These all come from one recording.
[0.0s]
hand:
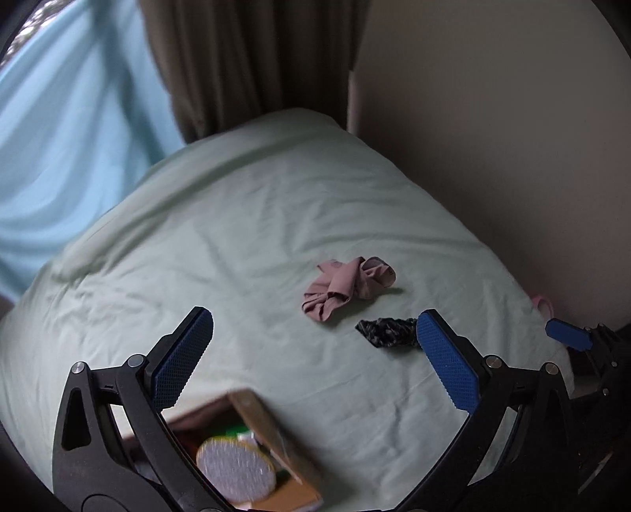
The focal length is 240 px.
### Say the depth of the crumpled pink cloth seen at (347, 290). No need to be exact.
33cm

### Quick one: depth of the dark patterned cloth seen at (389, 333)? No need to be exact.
30cm

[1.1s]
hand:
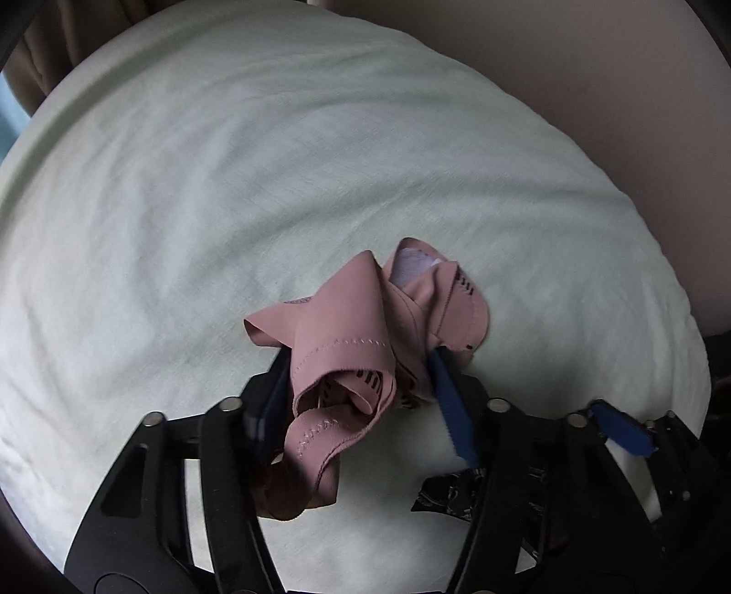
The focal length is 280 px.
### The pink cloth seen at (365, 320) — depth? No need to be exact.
8cm

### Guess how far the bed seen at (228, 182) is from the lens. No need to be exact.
14cm

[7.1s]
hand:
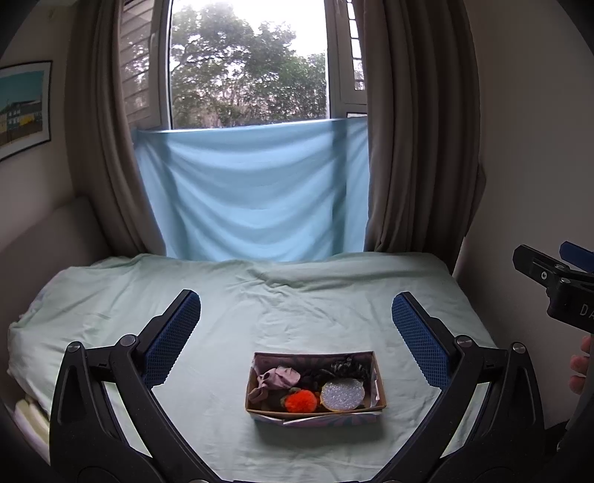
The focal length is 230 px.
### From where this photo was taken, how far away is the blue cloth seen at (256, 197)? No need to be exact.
116cm

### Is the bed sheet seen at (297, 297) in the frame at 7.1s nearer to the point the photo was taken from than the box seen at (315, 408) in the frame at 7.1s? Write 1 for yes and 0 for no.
0

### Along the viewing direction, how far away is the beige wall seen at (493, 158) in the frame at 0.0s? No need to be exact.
43cm

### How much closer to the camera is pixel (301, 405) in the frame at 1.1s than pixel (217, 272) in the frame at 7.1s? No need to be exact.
92cm

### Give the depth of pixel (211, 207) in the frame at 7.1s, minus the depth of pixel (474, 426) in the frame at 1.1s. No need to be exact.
111cm

